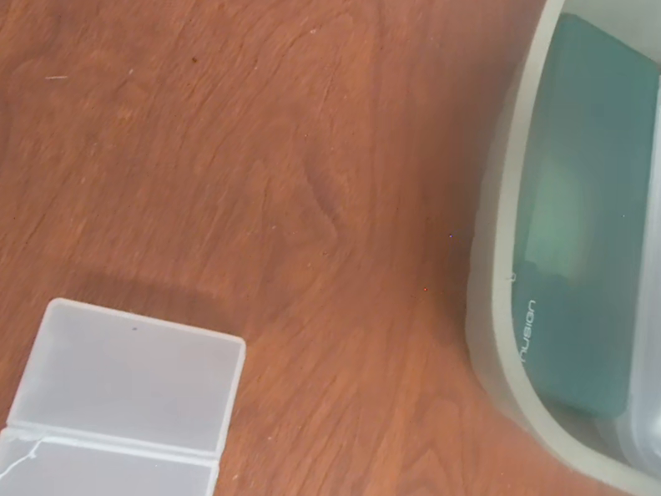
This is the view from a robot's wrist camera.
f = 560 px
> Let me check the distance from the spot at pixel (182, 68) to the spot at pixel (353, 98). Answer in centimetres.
8.3cm
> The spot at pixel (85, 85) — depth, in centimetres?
26.2cm
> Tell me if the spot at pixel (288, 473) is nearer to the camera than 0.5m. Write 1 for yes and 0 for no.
1
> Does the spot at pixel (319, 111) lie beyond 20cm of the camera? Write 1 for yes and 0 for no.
1
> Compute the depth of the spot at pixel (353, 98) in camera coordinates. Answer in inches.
11.4in
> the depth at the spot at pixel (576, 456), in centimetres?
20.4cm
